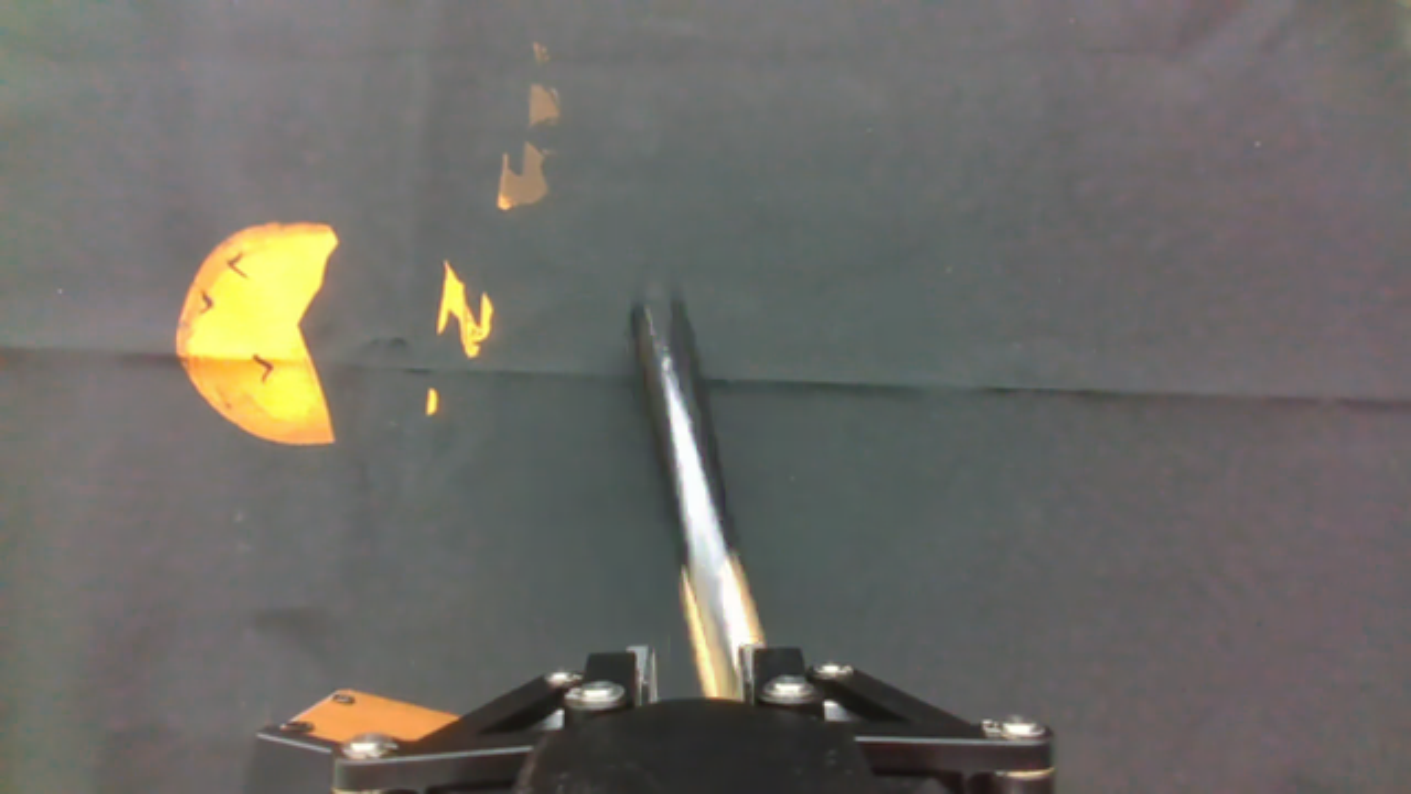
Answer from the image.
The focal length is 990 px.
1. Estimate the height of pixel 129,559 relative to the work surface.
about 0 millimeters
